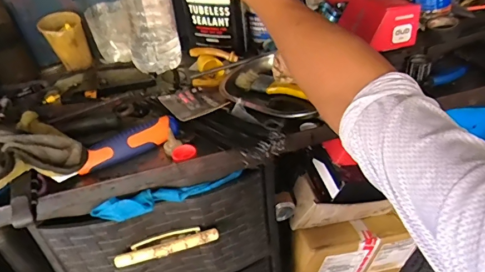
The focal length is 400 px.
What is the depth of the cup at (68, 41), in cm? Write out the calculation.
Edges: (55, 12), (74, 71)
True span ~ 11.2 cm
Span in pixels = sqrt((74 - 55)**2 + (71 - 12)**2) = 62 px
Depth = focal length * true span / span in pixels = 400 * 11.2 / 62 = 72.3 cm
